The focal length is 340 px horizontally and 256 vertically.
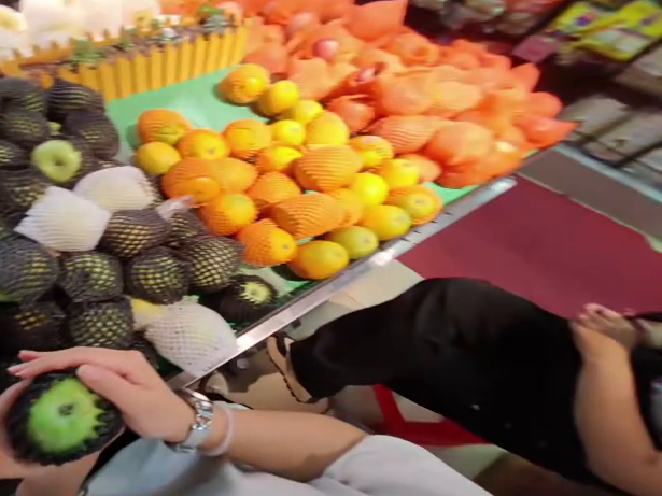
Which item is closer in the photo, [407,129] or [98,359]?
[98,359]

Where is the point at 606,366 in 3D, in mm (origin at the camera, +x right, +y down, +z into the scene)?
(472, 298, 877)

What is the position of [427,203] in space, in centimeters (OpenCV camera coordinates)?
(14.8, -10.0, 69.9)

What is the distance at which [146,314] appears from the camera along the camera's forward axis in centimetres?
38.8

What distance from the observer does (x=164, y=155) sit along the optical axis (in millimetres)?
520

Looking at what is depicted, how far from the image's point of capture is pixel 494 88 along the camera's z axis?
0.914 m

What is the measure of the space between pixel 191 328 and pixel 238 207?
258 mm

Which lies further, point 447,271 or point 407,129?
point 447,271

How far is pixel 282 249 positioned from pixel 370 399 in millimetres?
1206

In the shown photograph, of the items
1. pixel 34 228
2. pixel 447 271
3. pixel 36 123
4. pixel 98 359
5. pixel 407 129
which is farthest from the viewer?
pixel 447 271

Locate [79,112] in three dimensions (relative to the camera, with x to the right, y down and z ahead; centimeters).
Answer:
(-37.1, -28.4, 43.2)

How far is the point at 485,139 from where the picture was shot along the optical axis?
0.824 m

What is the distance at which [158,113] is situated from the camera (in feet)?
1.717

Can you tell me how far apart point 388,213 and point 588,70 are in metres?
2.501

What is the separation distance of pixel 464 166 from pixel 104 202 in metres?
0.696

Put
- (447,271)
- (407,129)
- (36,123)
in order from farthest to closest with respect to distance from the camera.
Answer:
(447,271) > (407,129) > (36,123)

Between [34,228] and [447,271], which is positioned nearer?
[34,228]

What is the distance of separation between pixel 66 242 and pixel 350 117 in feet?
2.252

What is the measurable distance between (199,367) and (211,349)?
3.3 cm

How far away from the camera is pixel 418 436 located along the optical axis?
1358 millimetres

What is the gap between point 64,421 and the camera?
0.168 m

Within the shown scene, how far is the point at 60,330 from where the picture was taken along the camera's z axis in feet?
0.921

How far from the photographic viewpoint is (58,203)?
1.043 feet
